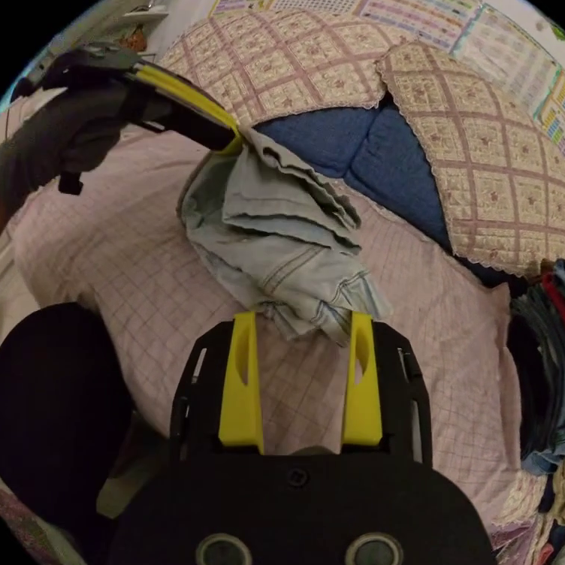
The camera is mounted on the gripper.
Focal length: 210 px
[request] pixel (166, 264) or pixel (146, 370) nearer to camera
[reply] pixel (146, 370)
[request] I need the actual distance from pixel (436, 309) to pixel (170, 372), not the on-screen one. (Unit: mm)
[reply] 418
[request] What's the length of the vector from pixel (135, 309) to pixel (146, 370), in mm?
[reply] 66
[request] What's the range from the camera to pixel (170, 372), in mm?
[reply] 177
